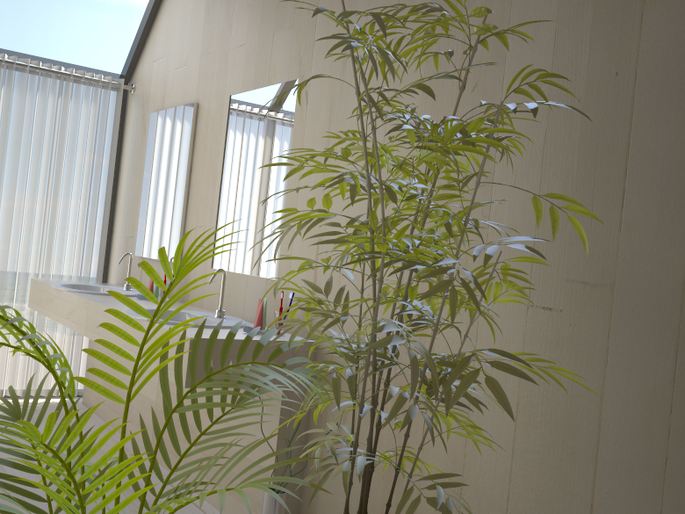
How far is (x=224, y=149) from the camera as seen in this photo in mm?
3827

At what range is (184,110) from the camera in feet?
13.9

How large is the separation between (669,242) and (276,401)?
1.61m

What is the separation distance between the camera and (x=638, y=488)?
1.85 m

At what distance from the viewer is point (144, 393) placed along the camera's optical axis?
4.05m

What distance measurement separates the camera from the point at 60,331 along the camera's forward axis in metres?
4.89

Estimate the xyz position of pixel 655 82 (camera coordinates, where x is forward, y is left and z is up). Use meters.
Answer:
(1.90, -0.75, 0.42)

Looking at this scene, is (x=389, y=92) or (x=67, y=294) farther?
(x=67, y=294)

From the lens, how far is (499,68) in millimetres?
2326

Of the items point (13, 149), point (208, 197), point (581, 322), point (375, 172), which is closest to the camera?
point (375, 172)

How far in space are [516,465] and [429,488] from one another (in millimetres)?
535

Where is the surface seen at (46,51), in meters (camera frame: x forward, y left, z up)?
(14.09, 5.48, 3.80)

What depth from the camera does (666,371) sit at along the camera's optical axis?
5.96 ft

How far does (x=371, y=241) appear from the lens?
176 cm

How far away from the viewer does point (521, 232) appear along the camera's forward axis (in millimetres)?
2203

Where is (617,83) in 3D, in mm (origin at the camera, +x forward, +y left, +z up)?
(1982, -693, 437)

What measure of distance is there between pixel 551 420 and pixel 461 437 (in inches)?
13.5

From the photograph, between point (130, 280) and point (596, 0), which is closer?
point (130, 280)

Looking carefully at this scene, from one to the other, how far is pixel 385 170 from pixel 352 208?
220 mm

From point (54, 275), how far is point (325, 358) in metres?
2.61

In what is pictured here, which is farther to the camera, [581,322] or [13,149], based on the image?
[13,149]

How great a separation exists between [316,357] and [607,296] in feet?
4.31

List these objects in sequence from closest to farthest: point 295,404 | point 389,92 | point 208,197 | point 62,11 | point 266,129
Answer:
1. point 389,92
2. point 295,404
3. point 266,129
4. point 208,197
5. point 62,11
